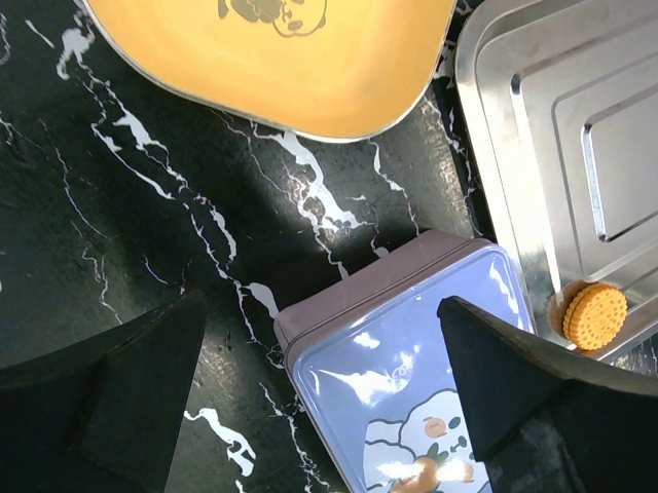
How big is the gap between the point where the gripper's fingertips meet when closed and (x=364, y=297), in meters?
0.040

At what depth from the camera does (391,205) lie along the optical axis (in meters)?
0.222

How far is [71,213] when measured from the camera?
175 mm

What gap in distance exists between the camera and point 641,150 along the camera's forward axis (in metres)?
0.270

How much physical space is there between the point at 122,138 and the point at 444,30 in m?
0.148

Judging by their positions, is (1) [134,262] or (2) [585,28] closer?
(1) [134,262]

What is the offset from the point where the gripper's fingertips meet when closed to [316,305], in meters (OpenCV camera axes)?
(-0.005, 0.008, 0.051)

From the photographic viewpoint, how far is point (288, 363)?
0.170m

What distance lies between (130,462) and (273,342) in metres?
0.121

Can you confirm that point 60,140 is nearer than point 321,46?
Yes

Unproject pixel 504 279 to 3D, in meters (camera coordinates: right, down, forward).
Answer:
(0.082, 0.014, 0.189)

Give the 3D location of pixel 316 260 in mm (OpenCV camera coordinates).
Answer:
(-8, 5, 215)

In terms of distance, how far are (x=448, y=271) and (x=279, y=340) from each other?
0.096 metres

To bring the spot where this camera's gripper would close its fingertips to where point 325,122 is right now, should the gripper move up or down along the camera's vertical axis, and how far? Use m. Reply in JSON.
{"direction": "up", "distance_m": 0.076}

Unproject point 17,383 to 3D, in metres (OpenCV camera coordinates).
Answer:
(-0.055, 0.023, 0.069)

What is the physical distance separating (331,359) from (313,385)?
1.3 centimetres

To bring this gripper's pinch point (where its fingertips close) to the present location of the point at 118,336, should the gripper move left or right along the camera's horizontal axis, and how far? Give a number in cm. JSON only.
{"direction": "left", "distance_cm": 5.4}

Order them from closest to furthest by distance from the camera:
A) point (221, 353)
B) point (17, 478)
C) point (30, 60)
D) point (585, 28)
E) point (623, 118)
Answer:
point (17, 478) → point (30, 60) → point (221, 353) → point (585, 28) → point (623, 118)

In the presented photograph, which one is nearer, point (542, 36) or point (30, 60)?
point (30, 60)

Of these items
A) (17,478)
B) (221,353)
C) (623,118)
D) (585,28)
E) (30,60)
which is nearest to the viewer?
(17,478)

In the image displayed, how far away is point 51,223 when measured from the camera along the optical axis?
17.3 centimetres

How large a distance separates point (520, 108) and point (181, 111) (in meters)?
0.188

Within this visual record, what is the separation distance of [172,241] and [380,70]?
0.128m

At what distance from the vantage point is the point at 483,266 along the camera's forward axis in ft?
0.606

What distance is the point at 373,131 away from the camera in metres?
0.172

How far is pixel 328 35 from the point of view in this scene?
0.190 meters

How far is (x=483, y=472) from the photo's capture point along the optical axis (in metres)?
0.105
